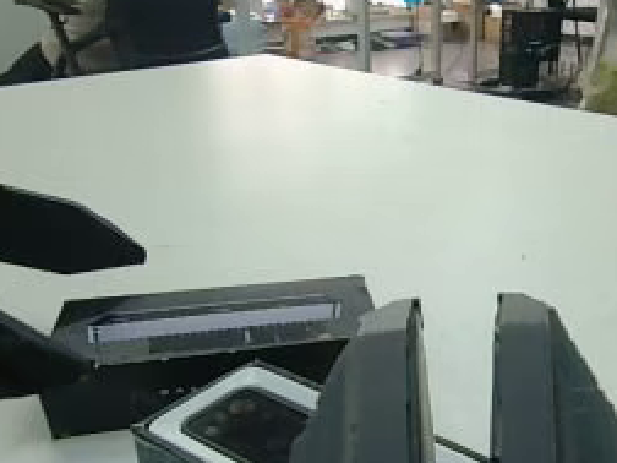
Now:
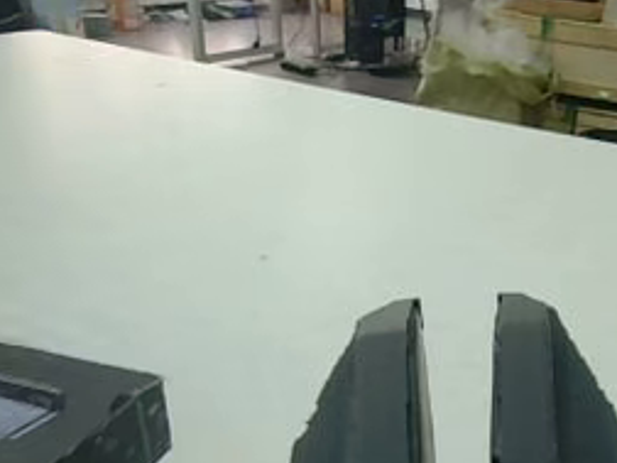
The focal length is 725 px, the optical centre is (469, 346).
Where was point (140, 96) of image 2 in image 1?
[366, 108]
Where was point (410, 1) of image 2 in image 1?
[565, 26]
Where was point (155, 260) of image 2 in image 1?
[428, 252]
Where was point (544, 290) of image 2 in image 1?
out of view
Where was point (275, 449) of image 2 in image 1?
hidden
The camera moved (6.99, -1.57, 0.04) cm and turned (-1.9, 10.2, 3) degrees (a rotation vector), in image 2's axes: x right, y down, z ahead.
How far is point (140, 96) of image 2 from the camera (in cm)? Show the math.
Match in image 1: (366, 108)
Lens distortion: small
With the camera's turn undone = (366, 108) rotated by (1.9, -10.2, -3) degrees = (213, 79)
Shift in x = 213 - 140 = 73 px
Pixels from centre = 213 - 469 = -256 px
Depth = (focal length * move right - pixels from centre * move ahead) / shift = (725 * 6.99 - (-256) * 0.04) / 73 = (5067.75 - (-10.24)) / 73 = 5077.99 / 73 = 69.6 cm
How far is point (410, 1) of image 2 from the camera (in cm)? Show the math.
Match in image 1: (565, 26)
Lens distortion: small
With the camera's turn undone = (565, 26) rotated by (1.9, -10.2, -3) degrees = (418, -3)
Shift in x = 418 - 410 = 8 px, too small to triangulate
Estimated depth: about 472.3 cm
